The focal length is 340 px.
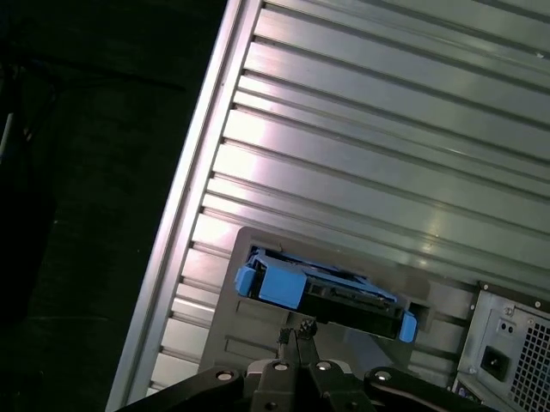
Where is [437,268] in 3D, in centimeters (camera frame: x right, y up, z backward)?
(18.1, -6.5, -37.7)

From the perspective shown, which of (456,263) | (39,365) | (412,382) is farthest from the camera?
(39,365)

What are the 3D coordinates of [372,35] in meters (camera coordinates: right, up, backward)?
(0.109, 0.195, -0.378)

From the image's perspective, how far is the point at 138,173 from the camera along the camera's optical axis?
118.4 cm

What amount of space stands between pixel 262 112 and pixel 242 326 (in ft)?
0.77

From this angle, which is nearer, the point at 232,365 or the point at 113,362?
the point at 232,365

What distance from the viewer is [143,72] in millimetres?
1188

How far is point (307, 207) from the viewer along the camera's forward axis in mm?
376

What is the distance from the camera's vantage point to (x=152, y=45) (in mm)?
1188

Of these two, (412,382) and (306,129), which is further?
(306,129)

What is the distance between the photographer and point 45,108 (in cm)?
110.2

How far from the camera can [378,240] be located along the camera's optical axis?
378 mm

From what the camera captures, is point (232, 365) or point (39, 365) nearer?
point (232, 365)

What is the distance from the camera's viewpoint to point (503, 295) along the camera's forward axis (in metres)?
0.34

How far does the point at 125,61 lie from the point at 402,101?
3.698 feet

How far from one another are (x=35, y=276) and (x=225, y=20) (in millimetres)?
1198

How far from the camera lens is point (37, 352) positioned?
1167mm

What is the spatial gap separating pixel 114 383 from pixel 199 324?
11.2 centimetres

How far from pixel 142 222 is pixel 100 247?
0.17 meters

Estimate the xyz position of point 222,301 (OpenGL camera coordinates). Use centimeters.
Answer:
(-5.7, -9.8, -36.3)

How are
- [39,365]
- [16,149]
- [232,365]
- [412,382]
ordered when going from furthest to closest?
1. [39,365]
2. [16,149]
3. [232,365]
4. [412,382]

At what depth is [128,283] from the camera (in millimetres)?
1178

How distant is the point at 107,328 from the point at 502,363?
1.20 meters
